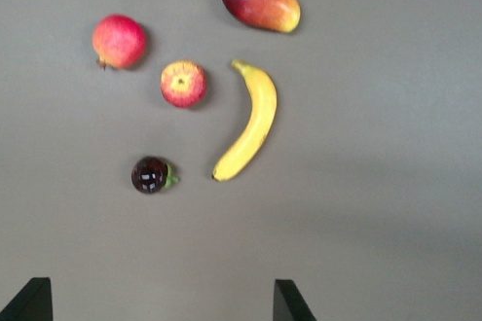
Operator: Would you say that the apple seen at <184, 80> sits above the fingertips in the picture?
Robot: yes
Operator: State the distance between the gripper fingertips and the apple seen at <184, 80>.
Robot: 42.8 cm
